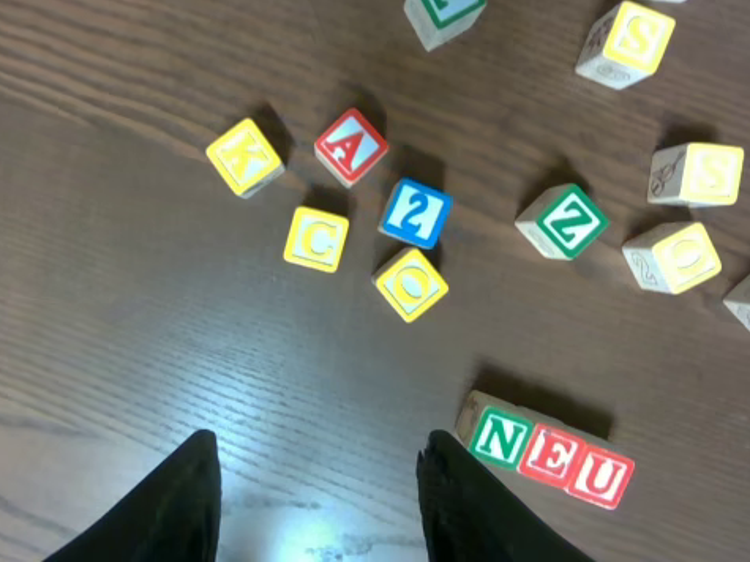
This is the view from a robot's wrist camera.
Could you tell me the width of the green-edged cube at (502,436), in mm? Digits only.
30

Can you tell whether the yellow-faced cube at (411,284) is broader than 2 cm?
yes

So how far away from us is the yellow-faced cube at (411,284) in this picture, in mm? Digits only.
276

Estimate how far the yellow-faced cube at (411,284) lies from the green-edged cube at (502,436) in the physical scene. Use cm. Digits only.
9.9

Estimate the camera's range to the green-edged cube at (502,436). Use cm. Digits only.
28.1

